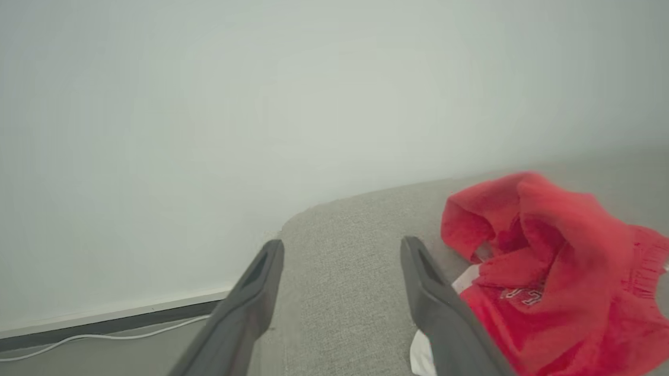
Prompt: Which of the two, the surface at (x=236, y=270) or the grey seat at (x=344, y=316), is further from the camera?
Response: The surface at (x=236, y=270).

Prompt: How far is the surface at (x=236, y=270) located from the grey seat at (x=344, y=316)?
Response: 48.6 centimetres.

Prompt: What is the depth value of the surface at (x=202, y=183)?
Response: 53.8 centimetres.

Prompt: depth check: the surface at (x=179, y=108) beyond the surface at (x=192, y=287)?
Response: No.

